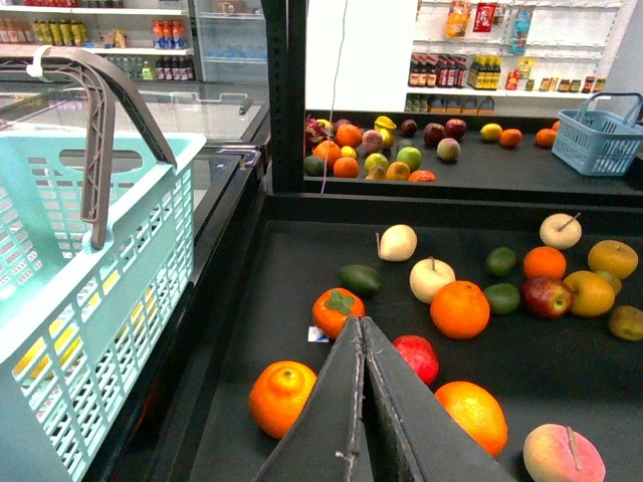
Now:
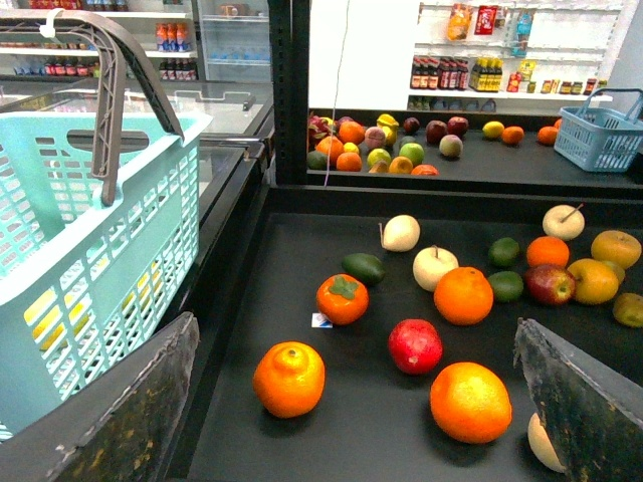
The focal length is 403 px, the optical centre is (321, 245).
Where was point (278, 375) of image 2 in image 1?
[274, 396]
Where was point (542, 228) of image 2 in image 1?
[539, 236]
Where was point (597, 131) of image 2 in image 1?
[594, 135]
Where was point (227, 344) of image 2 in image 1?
[223, 361]
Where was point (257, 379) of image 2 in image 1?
[253, 400]
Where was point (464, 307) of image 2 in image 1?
[461, 322]
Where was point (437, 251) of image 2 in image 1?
[434, 263]
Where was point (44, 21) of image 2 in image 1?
[31, 60]
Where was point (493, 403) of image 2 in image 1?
[488, 425]
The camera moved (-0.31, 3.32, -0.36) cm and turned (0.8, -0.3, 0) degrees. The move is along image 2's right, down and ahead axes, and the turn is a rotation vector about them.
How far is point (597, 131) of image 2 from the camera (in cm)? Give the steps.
Same point in image 1: (594, 135)
Lens distortion: small
Without the rotation = (594, 135) rotated by (-0.8, 0.3, 0) degrees = (596, 141)
Shift in y = 141 - 131 = 10 px
Pixels from centre = 141 - 245 = -104 px
Depth = (focal length × move down - pixels from centre × move ahead) / shift = (403 × 3.32 - (-104) × (-0.36)) / 10 = (1337.96 - 37.44) / 10 = 1300.52 / 10 = 130.1 cm
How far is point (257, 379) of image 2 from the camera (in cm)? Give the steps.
Same point in image 1: (253, 400)
Lens distortion: small
Without the rotation = (253, 400) rotated by (-0.8, 0.3, 0) degrees = (255, 406)
Shift in y = 406 - 379 = 27 px
Pixels from centre = 406 - 245 = 161 px
Depth = (focal length × move down - pixels from centre × move ahead) / shift = (403 × 3.32 - 161 × (-0.36)) / 27 = (1337.96 - (-57.96)) / 27 = 1395.92 / 27 = 51.7 cm
